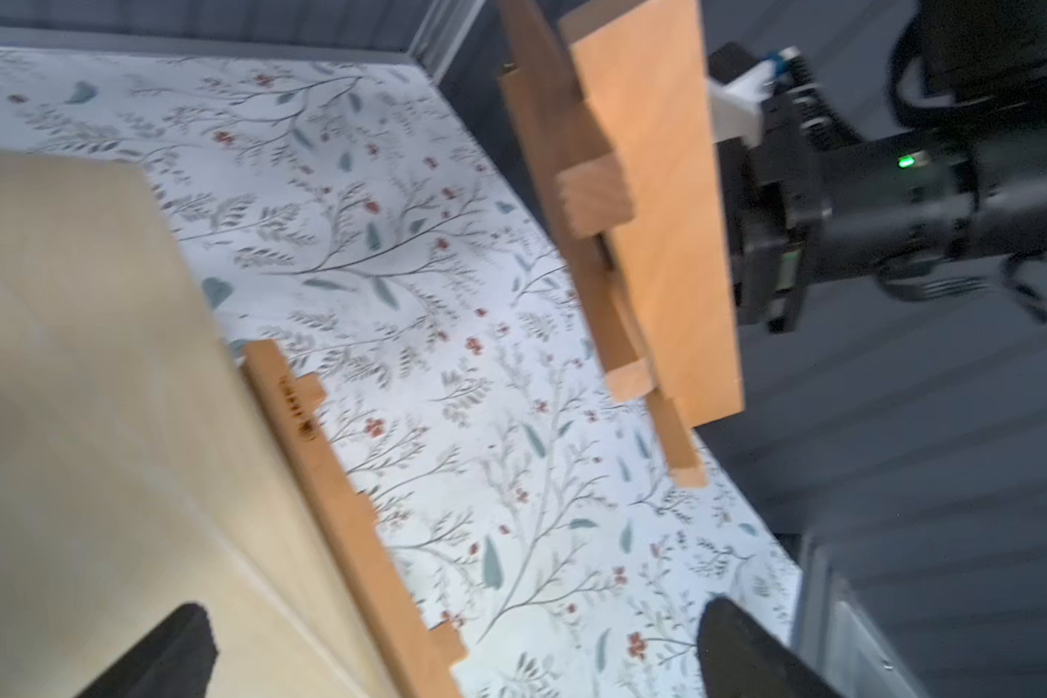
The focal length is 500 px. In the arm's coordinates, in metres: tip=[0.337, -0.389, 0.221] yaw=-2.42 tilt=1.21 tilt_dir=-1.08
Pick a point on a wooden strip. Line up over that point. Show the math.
Wooden strip: at (419, 653)
Going straight down, the gripper lands at: (262, 696)
Gap right in the image: about 0.063 m
Gap up in the image: about 0.018 m
Image right, in the arm's axes = (cos(yaw), sin(yaw)) = (cos(-2.42), sin(-2.42)) = (-0.751, -0.661)
Image up, in the arm's axes = (-sin(yaw), cos(yaw)) = (0.661, -0.751)
Move = gap right * image right + gap up * image up = 0.063 * (-0.751, -0.661) + 0.018 * (0.661, -0.751) = (-0.035, -0.055) m
New position = tip + move = (0.337, -0.389) + (-0.035, -0.055) = (0.302, -0.444) m
Distance to move = sqrt((-0.035)^2 + (-0.055)^2) = 0.065 m
Lined up before moving (within 0.02 m)? 0.065 >= 0.02, so no
